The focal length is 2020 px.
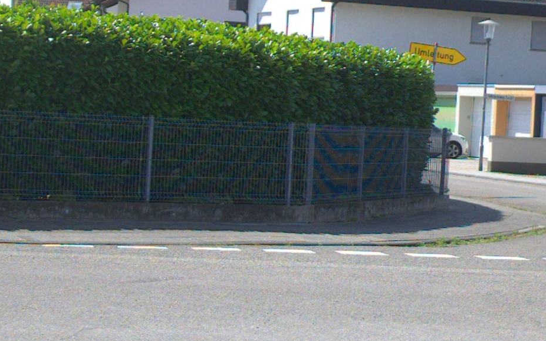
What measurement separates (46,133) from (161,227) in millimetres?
1822

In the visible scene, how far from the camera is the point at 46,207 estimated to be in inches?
930

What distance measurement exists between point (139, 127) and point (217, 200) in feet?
4.75

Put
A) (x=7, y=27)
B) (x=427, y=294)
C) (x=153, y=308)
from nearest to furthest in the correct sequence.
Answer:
(x=153, y=308) → (x=427, y=294) → (x=7, y=27)

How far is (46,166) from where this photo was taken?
23915 millimetres

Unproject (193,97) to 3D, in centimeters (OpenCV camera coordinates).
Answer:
(-99, -90, 2514)

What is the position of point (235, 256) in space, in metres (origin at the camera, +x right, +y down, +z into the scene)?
(-0.36, 0.81, 19.28)

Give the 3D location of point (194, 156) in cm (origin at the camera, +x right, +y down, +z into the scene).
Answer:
(-98, -18, 2528)

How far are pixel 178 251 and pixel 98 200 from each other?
467cm

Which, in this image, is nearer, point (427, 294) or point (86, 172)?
point (427, 294)

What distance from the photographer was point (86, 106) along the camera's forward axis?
24.3m

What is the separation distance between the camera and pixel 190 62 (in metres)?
25.1

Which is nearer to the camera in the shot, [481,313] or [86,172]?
[481,313]

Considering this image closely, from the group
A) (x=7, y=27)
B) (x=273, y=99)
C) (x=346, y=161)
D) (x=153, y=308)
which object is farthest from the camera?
(x=346, y=161)

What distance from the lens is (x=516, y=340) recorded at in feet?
43.7

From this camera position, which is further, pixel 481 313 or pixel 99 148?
pixel 99 148

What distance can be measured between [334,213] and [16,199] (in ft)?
15.7

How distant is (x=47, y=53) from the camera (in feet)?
78.1

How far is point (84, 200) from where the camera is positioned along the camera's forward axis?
24.1m

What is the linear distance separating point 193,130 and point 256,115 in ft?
3.27

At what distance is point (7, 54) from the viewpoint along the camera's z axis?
927 inches

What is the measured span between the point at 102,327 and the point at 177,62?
40.2 feet

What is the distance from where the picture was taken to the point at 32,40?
23.8 meters
